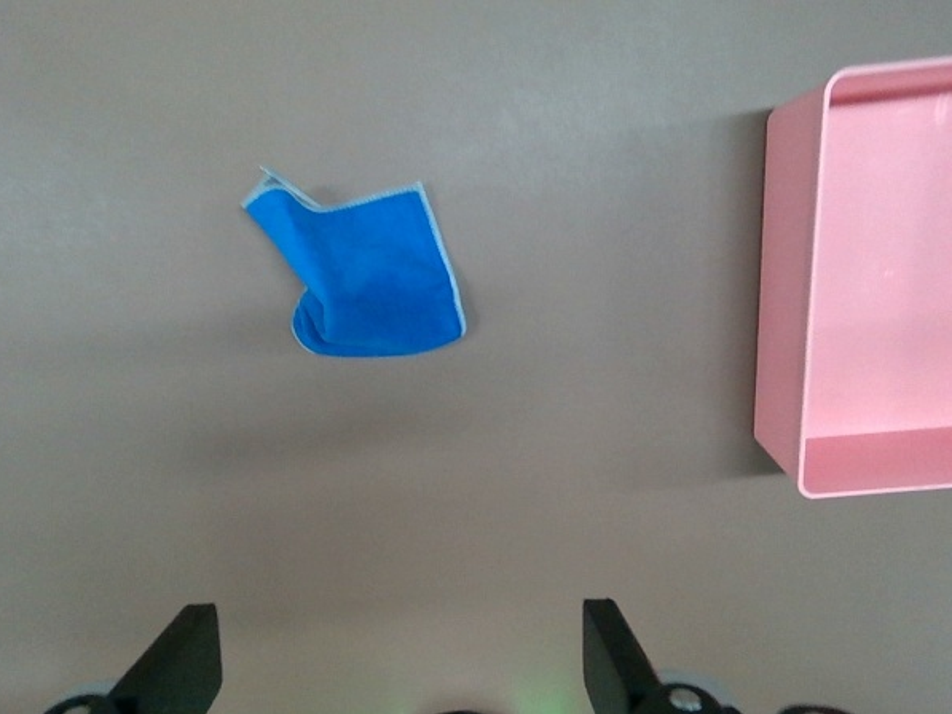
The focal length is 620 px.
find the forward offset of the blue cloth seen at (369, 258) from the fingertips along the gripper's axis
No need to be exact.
40 cm
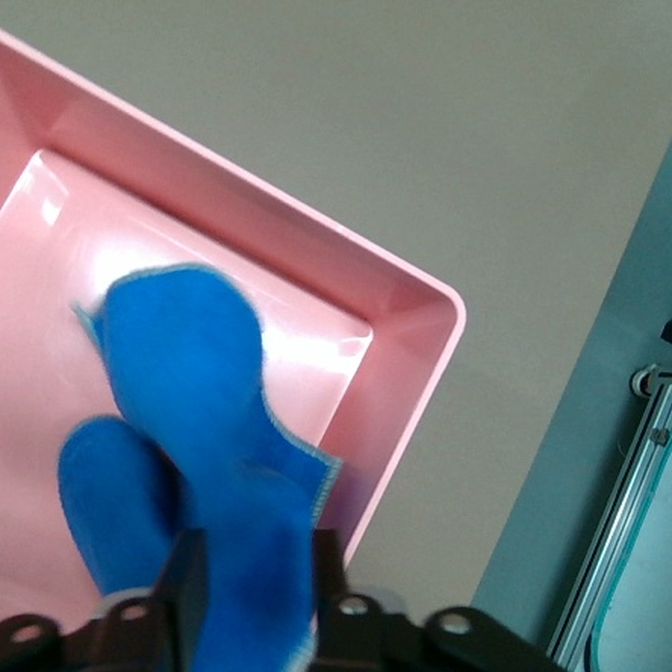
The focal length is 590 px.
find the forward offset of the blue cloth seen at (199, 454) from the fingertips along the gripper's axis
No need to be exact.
8 cm
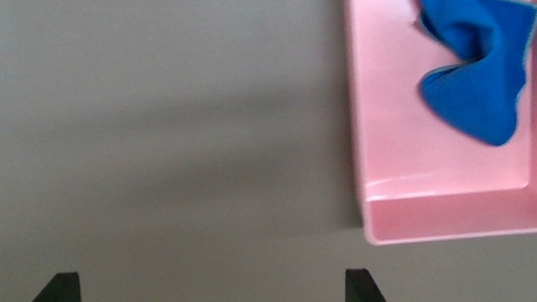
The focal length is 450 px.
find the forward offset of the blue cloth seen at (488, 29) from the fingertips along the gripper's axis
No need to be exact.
32 cm
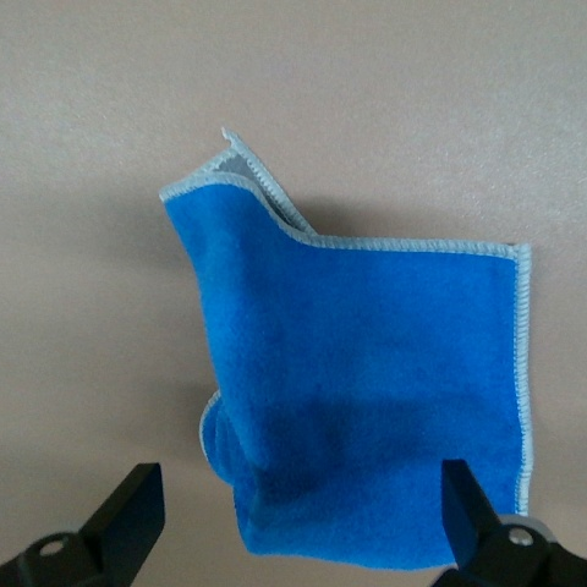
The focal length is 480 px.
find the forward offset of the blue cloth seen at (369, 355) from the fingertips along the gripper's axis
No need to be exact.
5 cm
